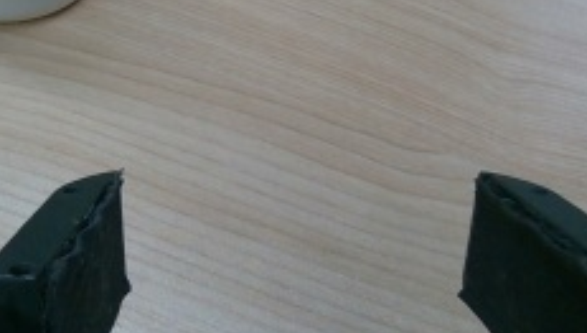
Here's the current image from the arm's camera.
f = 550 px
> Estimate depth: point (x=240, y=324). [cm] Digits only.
15.0
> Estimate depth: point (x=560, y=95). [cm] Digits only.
21.7
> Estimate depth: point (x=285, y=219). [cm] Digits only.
17.1
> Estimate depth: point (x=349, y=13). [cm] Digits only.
23.1
